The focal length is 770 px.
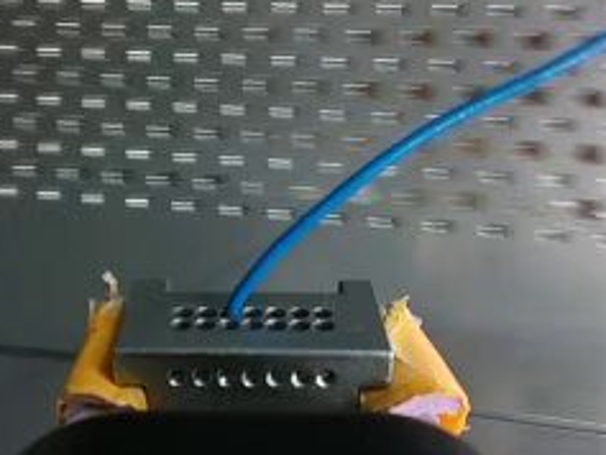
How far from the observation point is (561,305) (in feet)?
0.959

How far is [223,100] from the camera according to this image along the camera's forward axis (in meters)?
0.305

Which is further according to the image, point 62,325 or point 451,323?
point 62,325

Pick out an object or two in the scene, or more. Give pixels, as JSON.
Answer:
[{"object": "grey connector", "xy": [251, 343]}, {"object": "blue cable", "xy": [461, 111]}]

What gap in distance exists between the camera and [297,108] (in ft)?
0.989

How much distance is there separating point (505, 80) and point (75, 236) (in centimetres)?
18.2

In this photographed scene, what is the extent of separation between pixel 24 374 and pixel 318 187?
0.152 metres

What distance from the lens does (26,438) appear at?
1.081ft

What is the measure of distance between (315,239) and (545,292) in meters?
0.087

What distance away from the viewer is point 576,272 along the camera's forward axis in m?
0.291

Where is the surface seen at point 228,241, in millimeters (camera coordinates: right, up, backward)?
(-30, -6, -309)

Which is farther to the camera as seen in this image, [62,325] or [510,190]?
[62,325]

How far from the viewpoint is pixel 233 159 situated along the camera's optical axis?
0.307m

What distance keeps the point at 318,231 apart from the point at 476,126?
0.233 ft

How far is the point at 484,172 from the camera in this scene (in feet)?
0.960

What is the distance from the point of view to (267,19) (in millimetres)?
301

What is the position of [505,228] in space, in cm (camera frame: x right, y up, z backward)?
(7.5, 0.0, -29.3)
